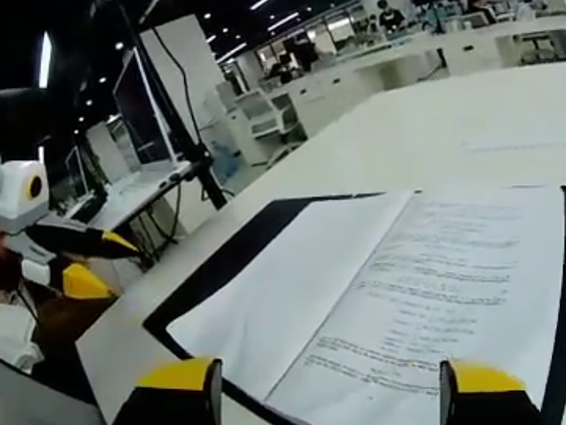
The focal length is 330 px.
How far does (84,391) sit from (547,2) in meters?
5.26

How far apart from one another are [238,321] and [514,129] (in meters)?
0.49

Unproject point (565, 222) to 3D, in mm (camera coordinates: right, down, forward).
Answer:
(254, 8, 222)

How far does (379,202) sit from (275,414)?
0.949ft

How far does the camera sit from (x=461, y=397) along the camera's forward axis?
0.08m

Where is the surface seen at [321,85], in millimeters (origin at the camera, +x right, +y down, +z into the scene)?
(310, -1088, 2697)

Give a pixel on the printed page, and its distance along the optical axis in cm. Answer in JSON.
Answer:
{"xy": [437, 293], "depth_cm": 23.8}

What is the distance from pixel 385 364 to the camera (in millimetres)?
205

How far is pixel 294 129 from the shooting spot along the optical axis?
336.5 centimetres

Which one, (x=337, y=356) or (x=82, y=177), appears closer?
(x=337, y=356)

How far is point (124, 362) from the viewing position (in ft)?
1.22

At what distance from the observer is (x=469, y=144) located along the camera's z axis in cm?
45.4

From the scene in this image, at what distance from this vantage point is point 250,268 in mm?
431

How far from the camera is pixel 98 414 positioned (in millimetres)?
300

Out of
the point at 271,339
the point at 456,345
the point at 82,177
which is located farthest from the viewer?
the point at 82,177

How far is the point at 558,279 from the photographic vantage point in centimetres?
18.0

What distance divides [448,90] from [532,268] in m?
0.74
